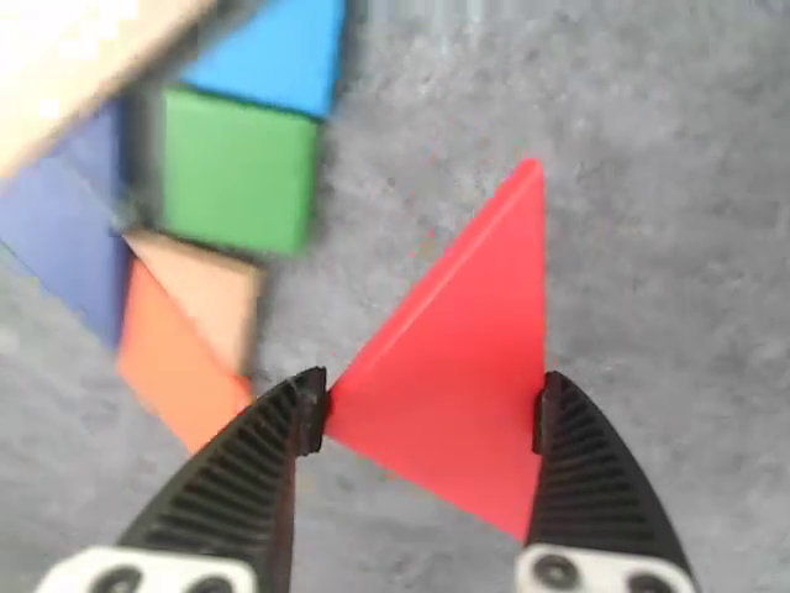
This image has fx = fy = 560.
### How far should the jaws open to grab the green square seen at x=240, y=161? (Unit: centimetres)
3.8

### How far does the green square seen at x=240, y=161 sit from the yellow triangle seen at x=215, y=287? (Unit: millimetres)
37

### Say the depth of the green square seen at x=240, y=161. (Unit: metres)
0.142

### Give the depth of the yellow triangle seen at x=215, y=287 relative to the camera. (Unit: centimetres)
15.8

